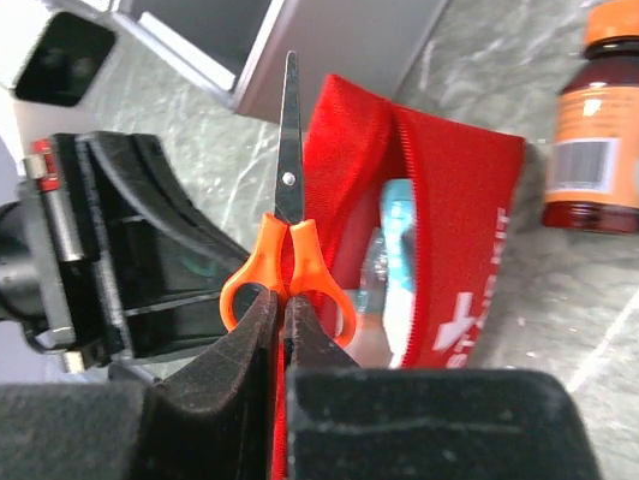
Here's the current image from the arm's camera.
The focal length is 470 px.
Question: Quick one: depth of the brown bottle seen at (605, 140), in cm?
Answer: 19.7

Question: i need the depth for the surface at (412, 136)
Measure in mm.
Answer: 175

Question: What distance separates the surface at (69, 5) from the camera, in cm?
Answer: 18.7

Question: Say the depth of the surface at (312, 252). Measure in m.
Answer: 0.137

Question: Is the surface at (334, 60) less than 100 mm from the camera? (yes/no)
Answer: no

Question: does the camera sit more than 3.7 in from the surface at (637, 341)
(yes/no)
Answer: yes

